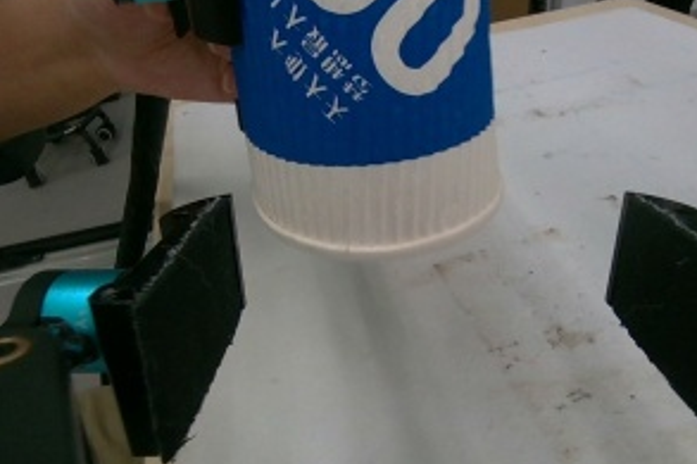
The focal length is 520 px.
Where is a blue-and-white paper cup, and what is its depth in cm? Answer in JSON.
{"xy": [362, 58], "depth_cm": 10.3}
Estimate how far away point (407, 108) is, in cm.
10.8
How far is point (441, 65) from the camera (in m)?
0.107
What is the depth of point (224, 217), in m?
0.105
